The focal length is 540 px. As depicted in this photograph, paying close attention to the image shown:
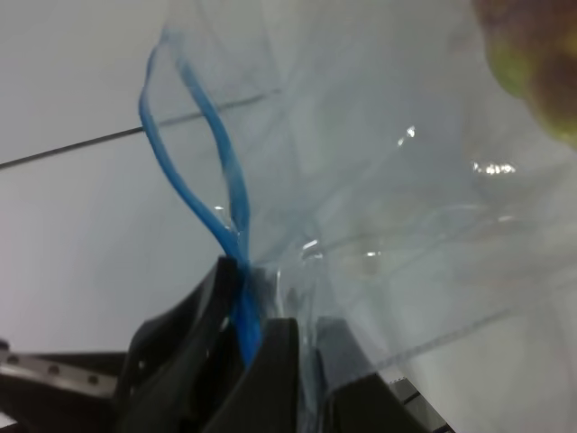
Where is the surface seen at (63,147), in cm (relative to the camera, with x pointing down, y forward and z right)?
(-8.5, 64.6, -26.3)

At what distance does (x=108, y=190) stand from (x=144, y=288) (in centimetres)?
13.6

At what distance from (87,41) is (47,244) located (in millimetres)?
251

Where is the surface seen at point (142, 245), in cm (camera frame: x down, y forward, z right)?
(3.3, 70.1, -18.5)

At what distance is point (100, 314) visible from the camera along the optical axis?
70.8cm

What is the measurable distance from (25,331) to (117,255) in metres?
0.149

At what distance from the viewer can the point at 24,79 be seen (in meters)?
0.612

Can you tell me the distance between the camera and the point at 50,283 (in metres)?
0.688

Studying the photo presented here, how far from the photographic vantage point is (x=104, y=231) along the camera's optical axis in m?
0.686

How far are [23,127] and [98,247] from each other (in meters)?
0.166

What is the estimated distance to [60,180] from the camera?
2.171ft

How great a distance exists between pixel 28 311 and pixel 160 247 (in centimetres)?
18.0

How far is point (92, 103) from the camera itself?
0.634 metres

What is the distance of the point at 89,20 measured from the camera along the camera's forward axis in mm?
593

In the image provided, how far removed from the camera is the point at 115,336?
718 mm

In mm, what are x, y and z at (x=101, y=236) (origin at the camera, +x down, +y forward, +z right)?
(21, 687, -233)

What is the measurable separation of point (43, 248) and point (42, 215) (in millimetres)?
42

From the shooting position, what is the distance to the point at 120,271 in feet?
2.304
